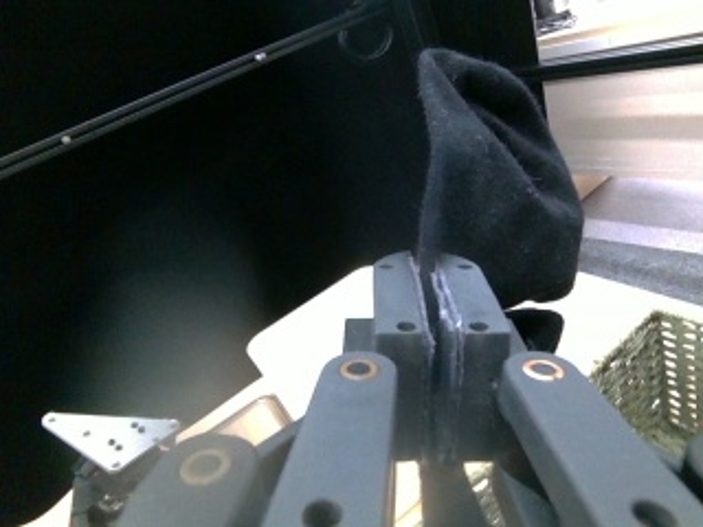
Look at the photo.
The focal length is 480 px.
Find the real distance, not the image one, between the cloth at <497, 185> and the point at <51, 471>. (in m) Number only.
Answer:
1.59
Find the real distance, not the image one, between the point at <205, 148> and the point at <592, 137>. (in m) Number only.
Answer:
1.26
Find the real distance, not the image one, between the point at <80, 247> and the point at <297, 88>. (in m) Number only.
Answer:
0.73
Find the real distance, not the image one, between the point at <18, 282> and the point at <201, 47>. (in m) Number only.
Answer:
0.74
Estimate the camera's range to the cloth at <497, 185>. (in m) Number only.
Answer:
0.11
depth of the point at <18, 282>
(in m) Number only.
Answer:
1.19
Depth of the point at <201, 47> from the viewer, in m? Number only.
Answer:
1.26
